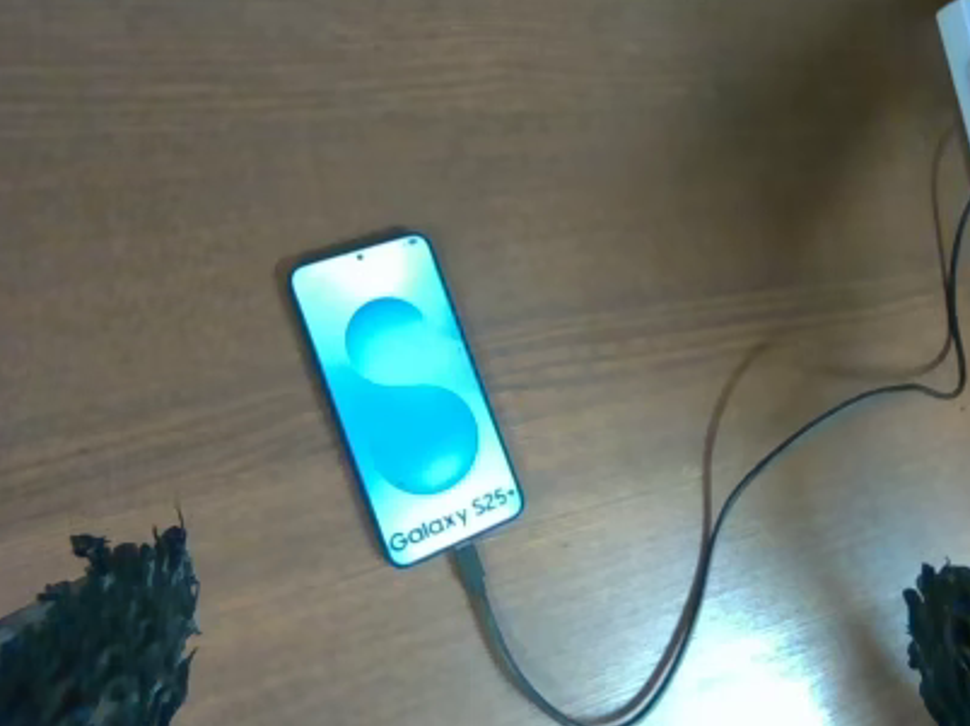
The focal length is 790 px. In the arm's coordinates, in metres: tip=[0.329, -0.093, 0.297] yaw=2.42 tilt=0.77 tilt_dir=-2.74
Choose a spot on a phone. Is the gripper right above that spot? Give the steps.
Phone: pixel (370, 293)
Going straight down, the gripper lands at: (317, 526)
Gap right in the image ≈ 0.016 m
Gap up in the image ≈ 0.115 m
Image right, in the arm's axes = (cos(yaw), sin(yaw)) = (cos(2.42), sin(2.42)) = (-0.751, 0.661)
Image up, in the arm's axes = (-sin(yaw), cos(yaw)) = (-0.661, -0.751)
Move = gap right · image right + gap up · image up = 0.016 · (-0.751, 0.661) + 0.115 · (-0.661, -0.751) = (-0.088, -0.076) m
Goal = tip + move = (0.329, -0.093) + (-0.088, -0.076) = (0.241, -0.169) m
Distance to move = √((-0.088)² + (-0.076)²) = 0.116 m
Lined up (within 0.02 m)? 0.116 ≥ 0.02, so no
